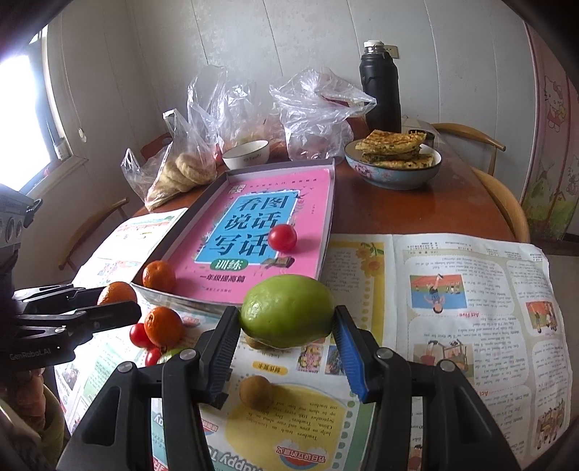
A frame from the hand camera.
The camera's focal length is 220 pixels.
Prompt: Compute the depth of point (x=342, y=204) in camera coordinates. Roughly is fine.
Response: 13 inches

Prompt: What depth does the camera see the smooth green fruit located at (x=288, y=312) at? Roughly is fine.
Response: 4 inches

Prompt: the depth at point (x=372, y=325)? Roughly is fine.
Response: 7 inches

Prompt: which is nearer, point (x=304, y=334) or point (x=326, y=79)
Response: point (x=304, y=334)

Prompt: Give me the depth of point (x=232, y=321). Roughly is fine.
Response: 4 inches

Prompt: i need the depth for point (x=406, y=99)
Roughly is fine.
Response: 31 inches

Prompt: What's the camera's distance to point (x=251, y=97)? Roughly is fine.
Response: 16 inches

